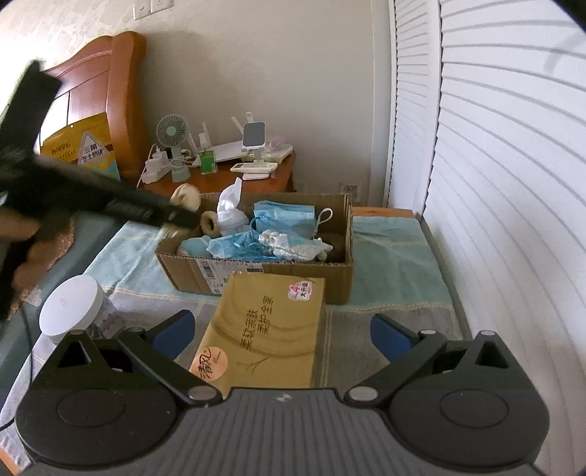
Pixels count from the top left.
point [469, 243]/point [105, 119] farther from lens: point [105, 119]
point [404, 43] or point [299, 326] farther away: point [404, 43]
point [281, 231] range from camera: 36.0 cm
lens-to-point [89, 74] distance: 67.8 cm
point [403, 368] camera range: 6.6 cm
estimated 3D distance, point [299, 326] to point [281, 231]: 17.1 cm
